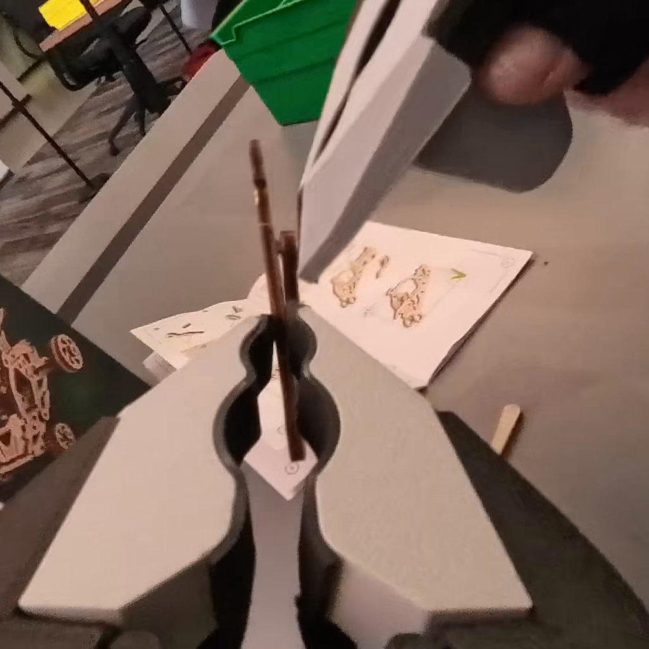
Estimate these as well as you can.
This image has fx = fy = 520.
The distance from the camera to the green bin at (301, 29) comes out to 43.3 cm.
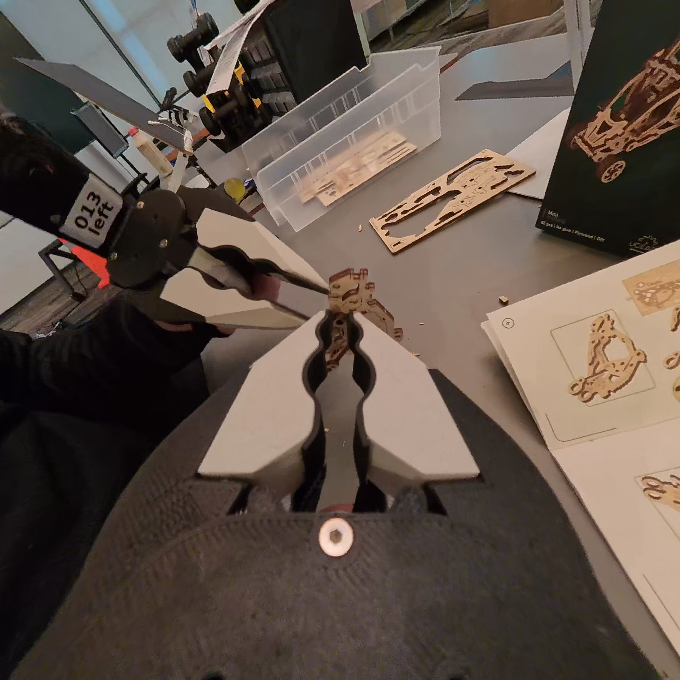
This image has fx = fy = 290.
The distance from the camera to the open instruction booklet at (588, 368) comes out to 16.1 cm.
